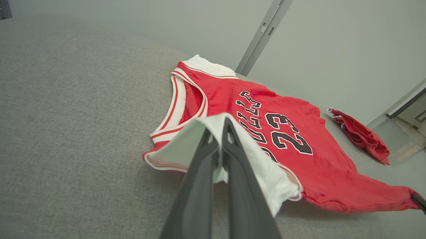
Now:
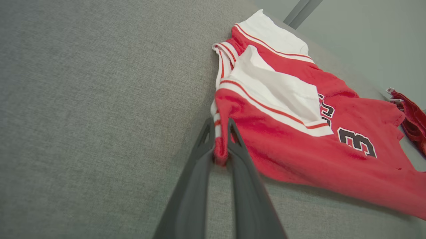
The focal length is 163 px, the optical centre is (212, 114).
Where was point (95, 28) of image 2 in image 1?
[67, 96]
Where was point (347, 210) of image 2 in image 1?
[307, 218]
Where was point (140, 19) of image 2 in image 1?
[106, 85]
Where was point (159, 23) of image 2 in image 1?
[123, 86]
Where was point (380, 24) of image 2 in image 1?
[311, 60]
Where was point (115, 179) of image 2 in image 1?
[84, 220]
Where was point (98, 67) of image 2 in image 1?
[69, 127]
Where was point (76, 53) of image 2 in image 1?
[50, 118]
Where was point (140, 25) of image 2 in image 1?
[106, 89]
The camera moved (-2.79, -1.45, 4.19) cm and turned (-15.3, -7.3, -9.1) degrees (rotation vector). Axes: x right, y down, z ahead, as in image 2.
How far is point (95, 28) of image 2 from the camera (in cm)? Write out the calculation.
Same point in image 1: (67, 96)
Lens distortion: too large to triangulate
Depth ≈ 15.8 cm
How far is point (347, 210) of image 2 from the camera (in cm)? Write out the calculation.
Same point in image 1: (307, 218)
Lens distortion: too large to triangulate
Depth ≈ 19.3 cm
